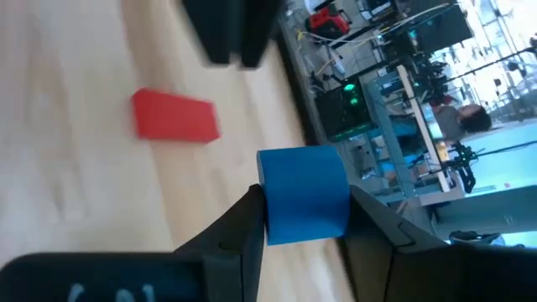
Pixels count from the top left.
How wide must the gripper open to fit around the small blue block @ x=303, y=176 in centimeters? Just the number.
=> 2.9
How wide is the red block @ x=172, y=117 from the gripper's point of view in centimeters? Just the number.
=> 3.0
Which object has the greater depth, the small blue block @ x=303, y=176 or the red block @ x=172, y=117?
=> red block
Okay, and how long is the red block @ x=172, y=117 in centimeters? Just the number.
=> 5.9
